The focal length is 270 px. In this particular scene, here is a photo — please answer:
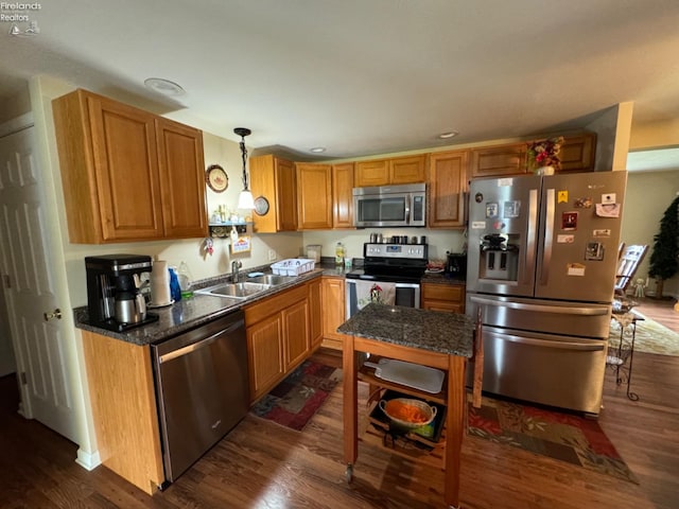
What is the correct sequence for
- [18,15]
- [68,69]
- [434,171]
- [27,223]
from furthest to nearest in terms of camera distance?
[434,171], [27,223], [68,69], [18,15]

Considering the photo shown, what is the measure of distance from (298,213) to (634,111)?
3193 mm

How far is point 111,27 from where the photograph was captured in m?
1.15

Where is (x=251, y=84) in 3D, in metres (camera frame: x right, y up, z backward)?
(-0.55, 1.06, -1.67)

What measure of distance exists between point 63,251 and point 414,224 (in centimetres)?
284

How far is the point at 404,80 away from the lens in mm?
1646

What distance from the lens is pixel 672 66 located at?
1533 mm

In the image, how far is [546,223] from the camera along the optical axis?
206 cm

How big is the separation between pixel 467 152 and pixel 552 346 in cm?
194

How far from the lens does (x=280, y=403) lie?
7.58ft

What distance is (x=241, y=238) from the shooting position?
113 inches

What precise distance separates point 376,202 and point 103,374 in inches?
107

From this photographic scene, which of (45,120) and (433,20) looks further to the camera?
(45,120)

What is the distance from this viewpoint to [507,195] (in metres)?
2.16

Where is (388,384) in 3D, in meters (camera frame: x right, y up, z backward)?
(0.27, -0.71, -1.45)

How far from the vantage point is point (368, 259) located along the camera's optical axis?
3400mm

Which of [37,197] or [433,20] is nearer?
[433,20]

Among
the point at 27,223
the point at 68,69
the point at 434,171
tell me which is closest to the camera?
the point at 68,69

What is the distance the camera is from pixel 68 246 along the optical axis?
5.32 feet

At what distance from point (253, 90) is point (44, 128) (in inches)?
46.9

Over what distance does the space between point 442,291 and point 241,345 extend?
193 centimetres

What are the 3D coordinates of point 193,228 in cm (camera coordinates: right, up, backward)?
(-113, 20, -206)

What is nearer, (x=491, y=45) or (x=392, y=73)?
(x=491, y=45)
